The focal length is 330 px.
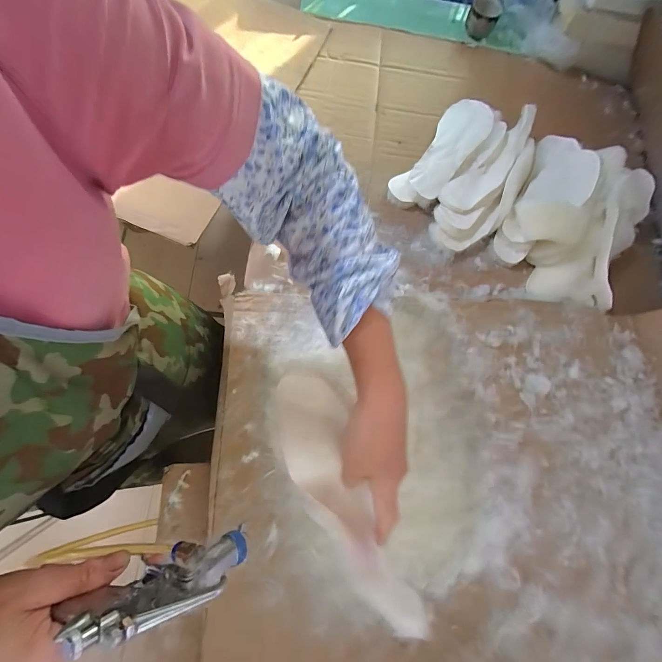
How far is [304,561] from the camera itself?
402 millimetres

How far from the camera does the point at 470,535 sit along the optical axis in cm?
41.9

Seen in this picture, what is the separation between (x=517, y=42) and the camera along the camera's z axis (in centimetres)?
69.6

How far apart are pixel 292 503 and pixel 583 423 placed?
0.402 metres

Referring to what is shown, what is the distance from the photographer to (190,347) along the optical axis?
0.490 meters

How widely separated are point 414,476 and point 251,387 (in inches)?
9.83

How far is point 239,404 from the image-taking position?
0.445m

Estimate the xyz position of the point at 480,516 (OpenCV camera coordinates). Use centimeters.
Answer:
(19.1, 23.6, 42.2)

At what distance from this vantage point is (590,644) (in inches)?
15.22

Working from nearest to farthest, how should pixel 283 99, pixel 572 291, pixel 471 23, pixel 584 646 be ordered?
1. pixel 283 99
2. pixel 584 646
3. pixel 572 291
4. pixel 471 23

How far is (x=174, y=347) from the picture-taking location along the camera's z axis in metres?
0.440

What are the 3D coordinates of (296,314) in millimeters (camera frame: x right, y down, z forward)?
(-51, -25, 493)

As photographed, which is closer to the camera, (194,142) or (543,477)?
(194,142)

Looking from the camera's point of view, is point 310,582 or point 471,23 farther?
point 471,23

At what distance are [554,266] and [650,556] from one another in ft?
1.365

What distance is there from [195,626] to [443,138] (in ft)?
2.645

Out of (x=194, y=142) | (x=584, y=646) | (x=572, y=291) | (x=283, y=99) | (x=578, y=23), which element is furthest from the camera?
(x=578, y=23)

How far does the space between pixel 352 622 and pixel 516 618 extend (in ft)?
0.636

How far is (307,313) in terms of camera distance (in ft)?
1.621

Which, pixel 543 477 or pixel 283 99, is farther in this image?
pixel 543 477

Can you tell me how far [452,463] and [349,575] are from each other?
0.722 feet

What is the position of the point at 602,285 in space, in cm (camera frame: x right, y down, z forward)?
(43.2, -7.2, 52.8)

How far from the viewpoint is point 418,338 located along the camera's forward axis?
1.558 feet
